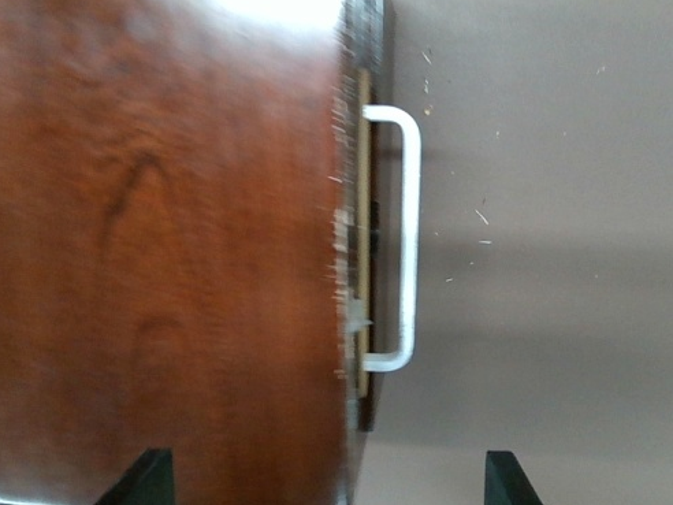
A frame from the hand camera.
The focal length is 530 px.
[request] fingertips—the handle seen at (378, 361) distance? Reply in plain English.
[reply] The distance separating the handle seen at (378, 361) from the fingertips is 7.1 in.
